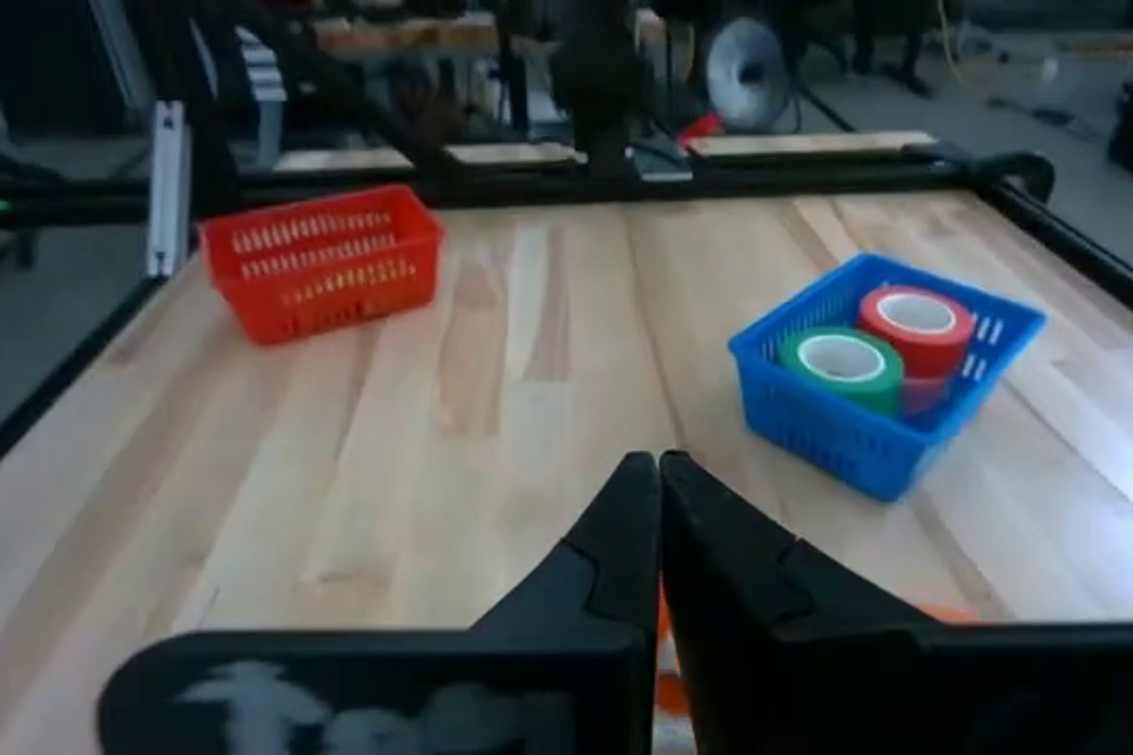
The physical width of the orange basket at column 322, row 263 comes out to 14.4 cm.
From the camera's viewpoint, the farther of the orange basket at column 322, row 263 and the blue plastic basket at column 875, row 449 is the orange basket.
